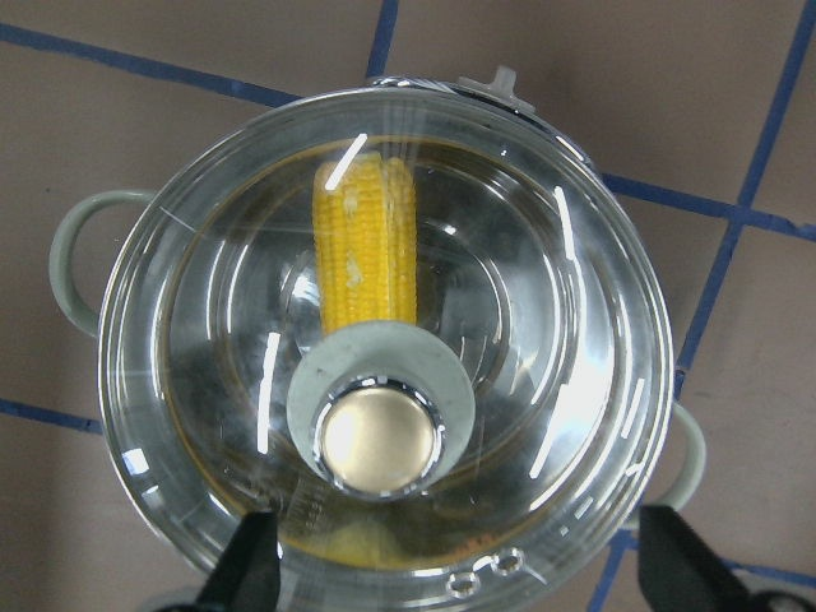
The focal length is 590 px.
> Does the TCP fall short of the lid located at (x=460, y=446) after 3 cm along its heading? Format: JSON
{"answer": true}
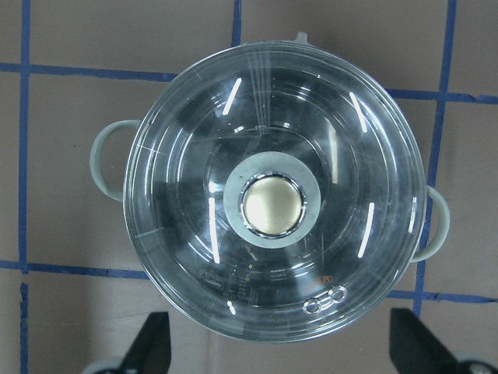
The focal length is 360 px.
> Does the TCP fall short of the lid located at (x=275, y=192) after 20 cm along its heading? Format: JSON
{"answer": false}
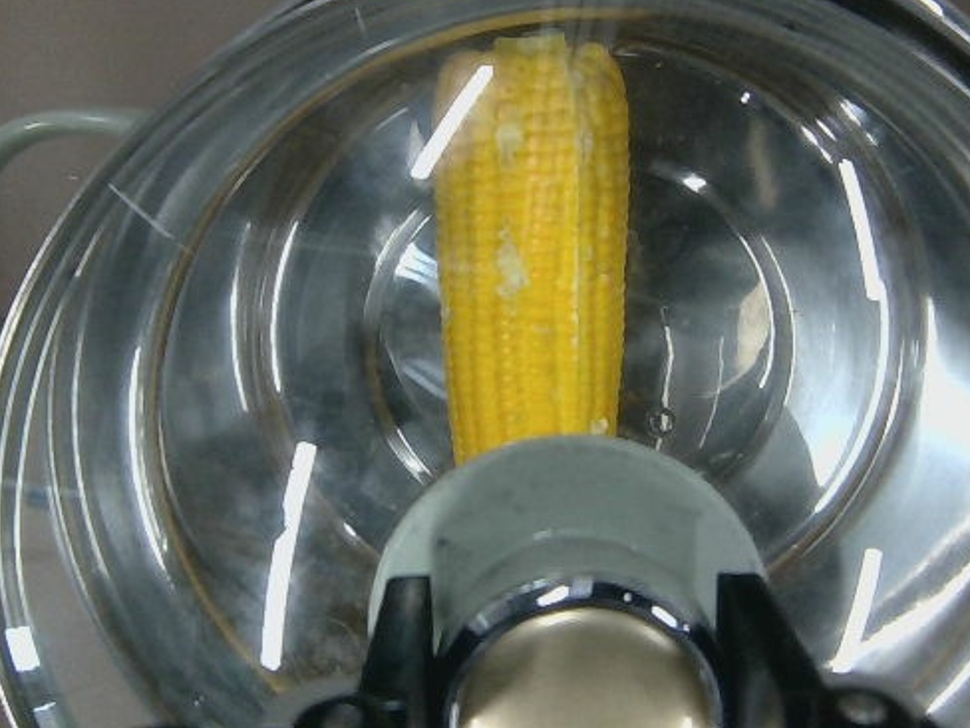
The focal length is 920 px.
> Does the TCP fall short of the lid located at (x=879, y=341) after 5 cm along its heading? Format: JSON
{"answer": true}
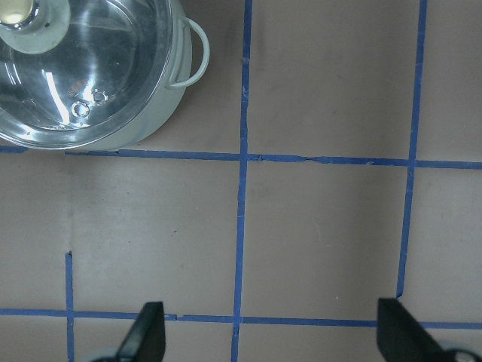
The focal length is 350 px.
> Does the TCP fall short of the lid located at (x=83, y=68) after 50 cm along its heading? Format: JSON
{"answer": false}
